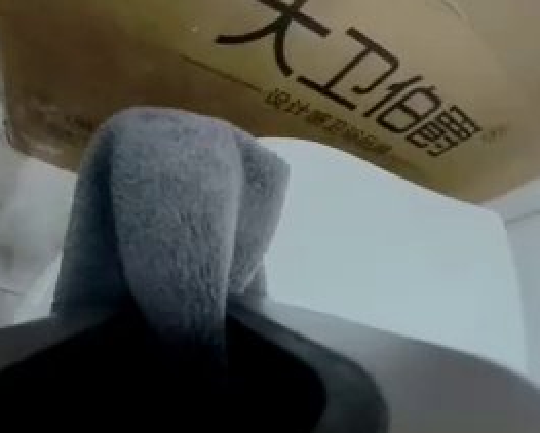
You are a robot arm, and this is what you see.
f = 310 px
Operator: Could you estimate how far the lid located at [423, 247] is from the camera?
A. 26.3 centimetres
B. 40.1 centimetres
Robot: A. 26.3 centimetres
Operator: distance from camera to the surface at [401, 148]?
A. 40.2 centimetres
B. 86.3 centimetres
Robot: A. 40.2 centimetres
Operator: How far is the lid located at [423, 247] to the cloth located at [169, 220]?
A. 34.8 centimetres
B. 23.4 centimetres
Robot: B. 23.4 centimetres
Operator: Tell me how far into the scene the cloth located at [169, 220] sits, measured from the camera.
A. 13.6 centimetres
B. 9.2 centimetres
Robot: B. 9.2 centimetres
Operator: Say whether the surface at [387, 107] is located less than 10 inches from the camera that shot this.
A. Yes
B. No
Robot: B. No
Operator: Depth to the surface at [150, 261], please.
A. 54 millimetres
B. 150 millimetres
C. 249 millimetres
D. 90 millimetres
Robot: D. 90 millimetres
